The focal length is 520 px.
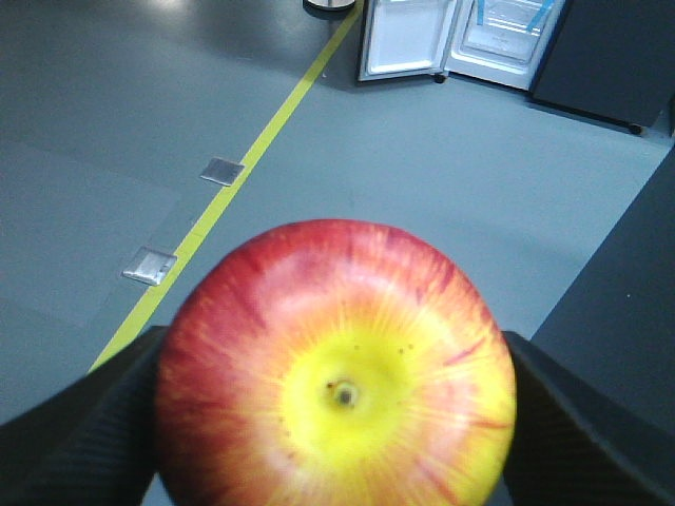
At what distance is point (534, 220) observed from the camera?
1779 mm

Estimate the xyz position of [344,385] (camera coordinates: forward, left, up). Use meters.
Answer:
(0.096, -0.002, -0.027)

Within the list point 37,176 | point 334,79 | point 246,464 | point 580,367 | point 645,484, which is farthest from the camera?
point 334,79

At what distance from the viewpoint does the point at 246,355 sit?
96 mm

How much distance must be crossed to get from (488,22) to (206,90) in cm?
120.0

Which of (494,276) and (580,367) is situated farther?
(494,276)

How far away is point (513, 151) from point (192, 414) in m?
2.076

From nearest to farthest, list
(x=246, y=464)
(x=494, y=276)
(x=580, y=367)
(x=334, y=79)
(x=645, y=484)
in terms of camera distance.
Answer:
(x=645, y=484)
(x=246, y=464)
(x=580, y=367)
(x=494, y=276)
(x=334, y=79)

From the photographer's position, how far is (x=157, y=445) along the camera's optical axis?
0.336 ft

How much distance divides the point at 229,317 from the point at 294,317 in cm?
1.5

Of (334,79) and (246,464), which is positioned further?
(334,79)

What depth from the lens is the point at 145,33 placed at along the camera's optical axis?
7.903 ft

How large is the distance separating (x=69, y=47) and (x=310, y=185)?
1346mm

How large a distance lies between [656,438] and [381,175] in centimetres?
182.0

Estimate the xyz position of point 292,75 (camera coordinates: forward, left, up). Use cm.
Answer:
(225.4, 18.8, 70.3)

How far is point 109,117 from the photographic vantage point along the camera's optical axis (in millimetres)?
2005

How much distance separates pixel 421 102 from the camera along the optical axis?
2.178 m

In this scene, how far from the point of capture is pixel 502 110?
2.176 metres

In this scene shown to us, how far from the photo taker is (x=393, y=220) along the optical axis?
5.724 ft

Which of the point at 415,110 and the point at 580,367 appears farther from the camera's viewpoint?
the point at 415,110

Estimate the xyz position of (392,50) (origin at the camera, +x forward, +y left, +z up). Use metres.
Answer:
(2.091, -0.228, 0.753)

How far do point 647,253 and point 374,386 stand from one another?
78.4cm

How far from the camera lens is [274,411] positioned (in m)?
0.091
